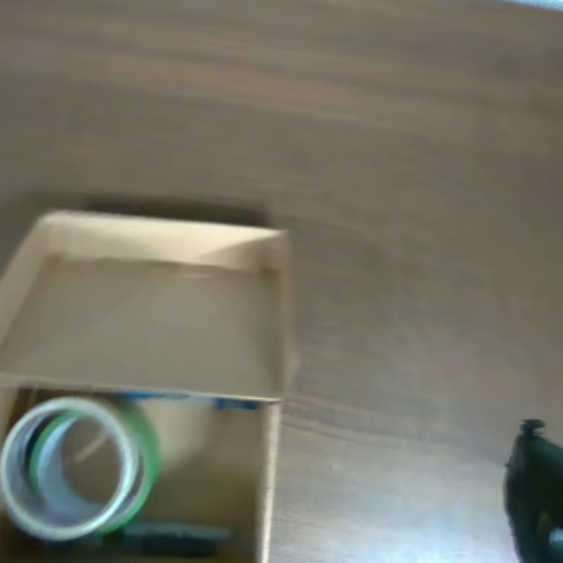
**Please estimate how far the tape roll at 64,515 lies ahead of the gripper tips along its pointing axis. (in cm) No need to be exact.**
20 cm

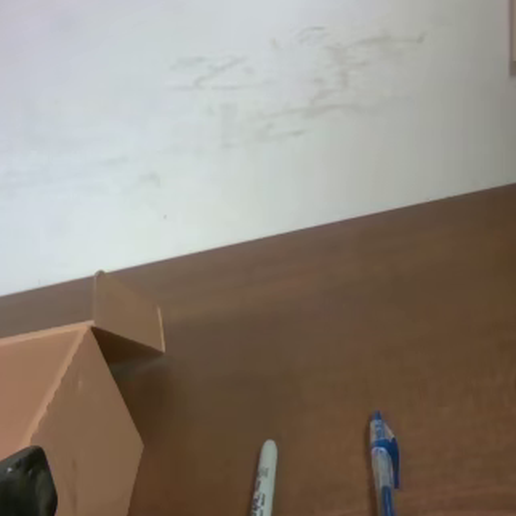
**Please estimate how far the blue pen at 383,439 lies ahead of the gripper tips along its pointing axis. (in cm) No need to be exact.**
18 cm

